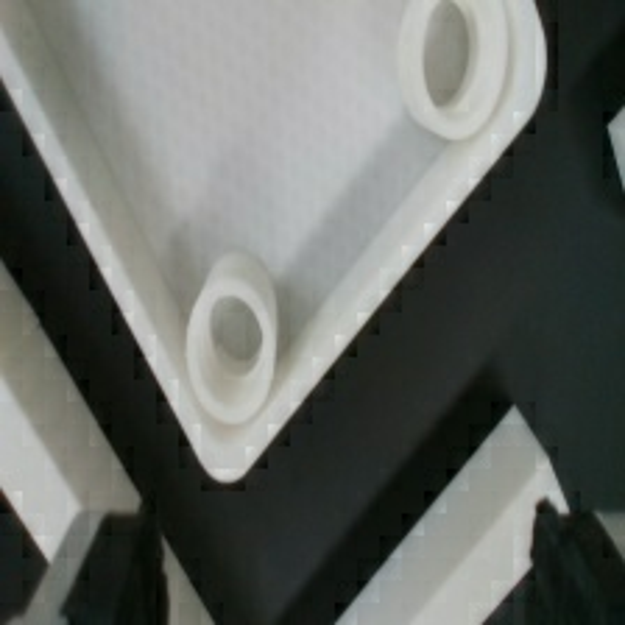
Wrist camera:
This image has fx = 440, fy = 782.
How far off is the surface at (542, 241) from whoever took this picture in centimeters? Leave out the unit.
19.6
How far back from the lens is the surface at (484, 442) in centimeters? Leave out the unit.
20.6
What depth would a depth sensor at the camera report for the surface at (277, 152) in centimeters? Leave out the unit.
18.3
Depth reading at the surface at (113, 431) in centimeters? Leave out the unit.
20.1
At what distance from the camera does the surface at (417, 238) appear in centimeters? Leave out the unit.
16.6
